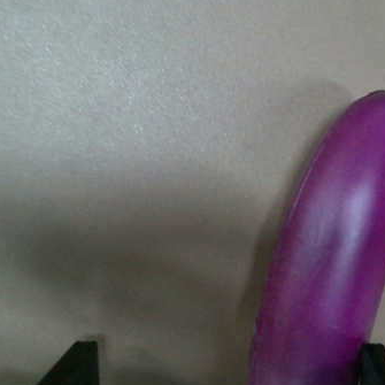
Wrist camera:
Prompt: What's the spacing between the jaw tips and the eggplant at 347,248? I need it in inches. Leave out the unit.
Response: 2.5

